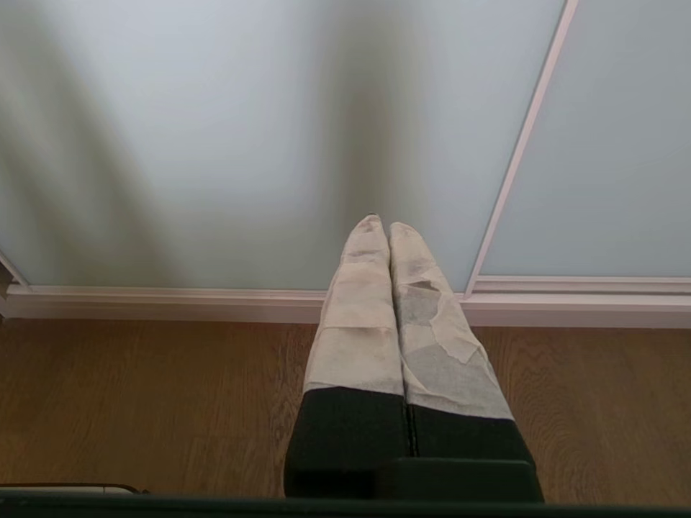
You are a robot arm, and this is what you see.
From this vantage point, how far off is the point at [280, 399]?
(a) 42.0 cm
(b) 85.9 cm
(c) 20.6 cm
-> b
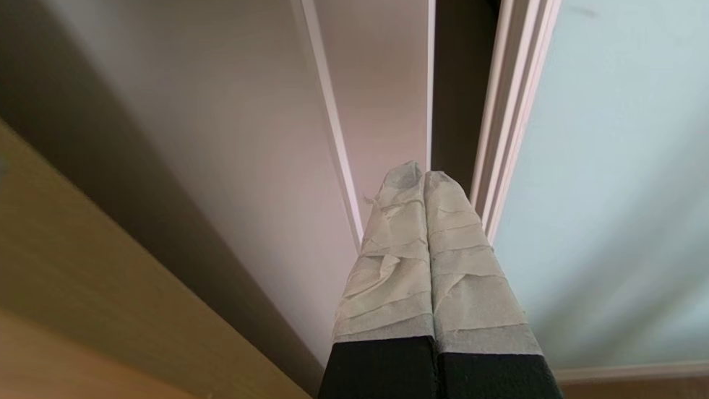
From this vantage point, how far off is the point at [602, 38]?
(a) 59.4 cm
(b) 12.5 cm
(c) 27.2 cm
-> c
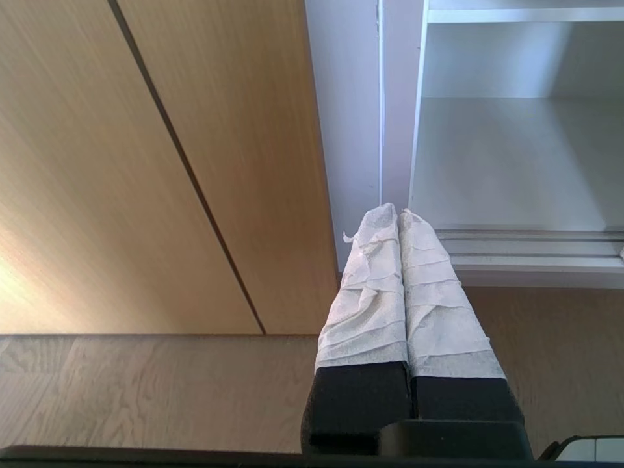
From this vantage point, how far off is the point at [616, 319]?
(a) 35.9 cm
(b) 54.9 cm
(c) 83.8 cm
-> c
